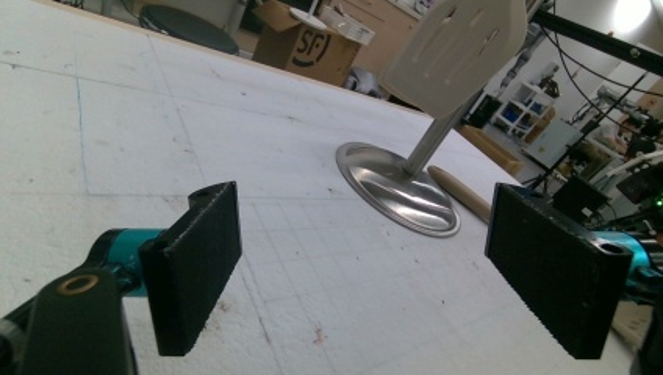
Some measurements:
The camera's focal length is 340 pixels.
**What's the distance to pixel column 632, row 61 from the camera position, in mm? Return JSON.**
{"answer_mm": 957}

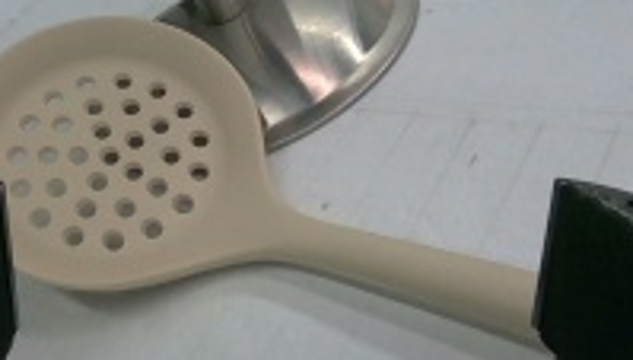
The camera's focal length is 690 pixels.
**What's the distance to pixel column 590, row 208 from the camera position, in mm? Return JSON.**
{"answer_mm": 96}

